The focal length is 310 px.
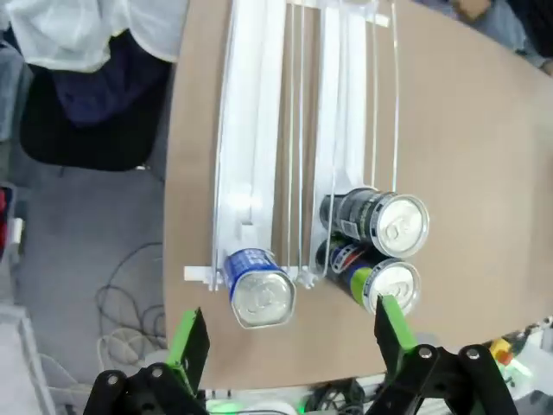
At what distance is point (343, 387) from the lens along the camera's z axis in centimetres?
56.5

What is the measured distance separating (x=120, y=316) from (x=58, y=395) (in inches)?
26.53

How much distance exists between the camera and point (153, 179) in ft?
3.974

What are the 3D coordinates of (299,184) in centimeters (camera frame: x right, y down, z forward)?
(2.0, -4.7, 37.4)

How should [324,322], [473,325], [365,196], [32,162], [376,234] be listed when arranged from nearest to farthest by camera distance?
[376,234] → [365,196] → [324,322] → [473,325] → [32,162]

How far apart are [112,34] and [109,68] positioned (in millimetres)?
132

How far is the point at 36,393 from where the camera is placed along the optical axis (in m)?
1.085

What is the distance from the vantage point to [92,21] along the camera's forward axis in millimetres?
554

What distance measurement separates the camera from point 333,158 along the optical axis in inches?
14.89

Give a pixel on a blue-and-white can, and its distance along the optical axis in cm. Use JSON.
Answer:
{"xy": [259, 290], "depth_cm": 23.3}

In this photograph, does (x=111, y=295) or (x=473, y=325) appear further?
(x=111, y=295)

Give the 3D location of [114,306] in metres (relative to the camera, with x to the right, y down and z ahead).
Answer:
(-0.741, 0.364, 1.208)

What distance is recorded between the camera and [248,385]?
0.394m

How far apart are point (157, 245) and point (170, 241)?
97.8 centimetres

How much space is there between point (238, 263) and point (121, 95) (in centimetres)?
72.0

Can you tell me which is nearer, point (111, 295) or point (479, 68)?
point (479, 68)

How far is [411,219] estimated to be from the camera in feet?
0.828

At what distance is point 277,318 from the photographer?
0.240 meters
